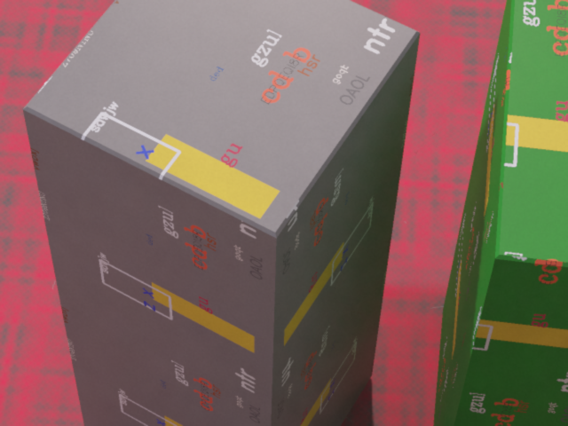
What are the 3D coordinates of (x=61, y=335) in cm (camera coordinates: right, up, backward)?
(-7.8, -4.3, -57.1)

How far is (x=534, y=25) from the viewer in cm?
41.3

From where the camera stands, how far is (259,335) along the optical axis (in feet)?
1.366

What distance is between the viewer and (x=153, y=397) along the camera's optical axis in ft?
1.599

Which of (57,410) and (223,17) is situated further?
(57,410)

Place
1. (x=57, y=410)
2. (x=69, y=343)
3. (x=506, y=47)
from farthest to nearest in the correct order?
(x=57, y=410) → (x=69, y=343) → (x=506, y=47)

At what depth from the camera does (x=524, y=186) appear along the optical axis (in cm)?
38.6

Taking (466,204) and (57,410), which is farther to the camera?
(57,410)

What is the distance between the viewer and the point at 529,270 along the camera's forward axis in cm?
37.8

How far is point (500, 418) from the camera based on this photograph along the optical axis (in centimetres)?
44.3

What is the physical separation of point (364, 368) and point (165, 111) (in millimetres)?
181

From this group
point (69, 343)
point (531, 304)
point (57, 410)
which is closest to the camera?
point (531, 304)

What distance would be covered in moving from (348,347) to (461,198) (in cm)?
12.1

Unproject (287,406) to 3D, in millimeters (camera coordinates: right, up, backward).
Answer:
(1, -55, -464)

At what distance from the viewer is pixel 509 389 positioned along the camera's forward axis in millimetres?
429

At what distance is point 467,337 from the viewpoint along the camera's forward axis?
0.438 meters

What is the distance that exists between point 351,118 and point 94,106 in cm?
6.2

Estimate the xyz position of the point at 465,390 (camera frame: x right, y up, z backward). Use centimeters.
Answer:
(4.8, -4.7, -43.2)

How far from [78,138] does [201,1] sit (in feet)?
0.166

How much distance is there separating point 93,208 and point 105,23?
0.153ft

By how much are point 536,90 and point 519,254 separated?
48 mm

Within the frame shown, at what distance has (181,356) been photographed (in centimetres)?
45.3

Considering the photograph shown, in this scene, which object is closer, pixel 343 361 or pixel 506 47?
pixel 506 47
